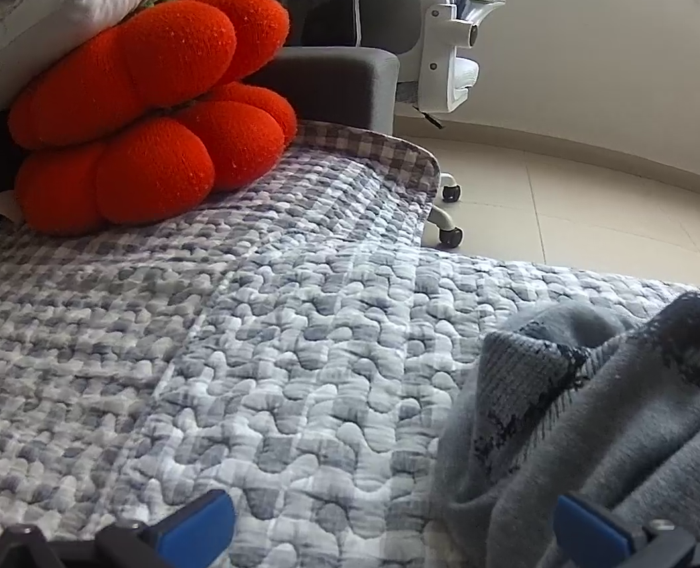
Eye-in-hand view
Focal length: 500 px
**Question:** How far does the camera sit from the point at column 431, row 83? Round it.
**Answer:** ~95 cm

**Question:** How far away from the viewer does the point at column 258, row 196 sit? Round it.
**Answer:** ~54 cm

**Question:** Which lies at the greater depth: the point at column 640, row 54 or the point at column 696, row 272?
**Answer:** the point at column 640, row 54

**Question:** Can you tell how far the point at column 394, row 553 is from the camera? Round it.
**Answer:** ~18 cm

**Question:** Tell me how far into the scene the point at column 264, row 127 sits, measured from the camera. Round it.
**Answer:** ~53 cm

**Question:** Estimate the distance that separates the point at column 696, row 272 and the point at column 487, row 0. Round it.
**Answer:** ~98 cm

